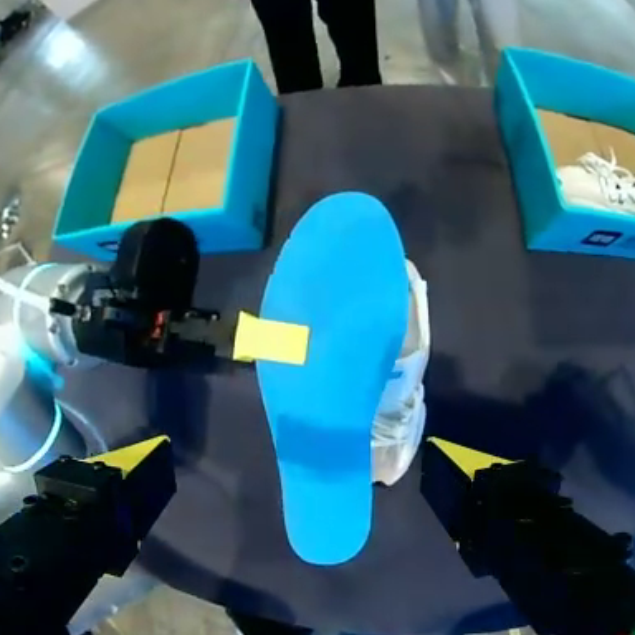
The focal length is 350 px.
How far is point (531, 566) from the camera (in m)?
0.045
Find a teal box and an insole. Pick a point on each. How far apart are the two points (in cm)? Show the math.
Teal box: pixel (534, 80), depth ≈ 38.0 cm
Insole: pixel (336, 281), depth ≈ 20.4 cm
Gap across the image ≈ 53.0 cm
Depth gap = 38.0 − 20.4 = 17.6 cm
Straight-line distance = √(gap across the image² + depth gap²) = √(53.0² + 17.6²) = 55.8 cm
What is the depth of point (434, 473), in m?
0.100
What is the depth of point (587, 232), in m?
0.333
